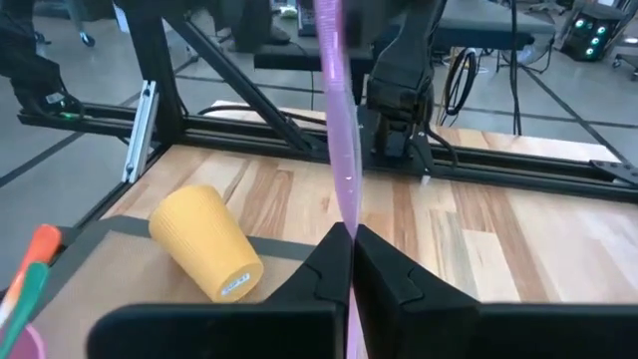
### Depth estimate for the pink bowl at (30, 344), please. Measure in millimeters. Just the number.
216

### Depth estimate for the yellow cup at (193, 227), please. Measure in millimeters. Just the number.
307

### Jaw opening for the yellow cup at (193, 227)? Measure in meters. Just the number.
0.065

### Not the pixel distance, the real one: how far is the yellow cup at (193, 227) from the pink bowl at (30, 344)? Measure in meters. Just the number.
0.135

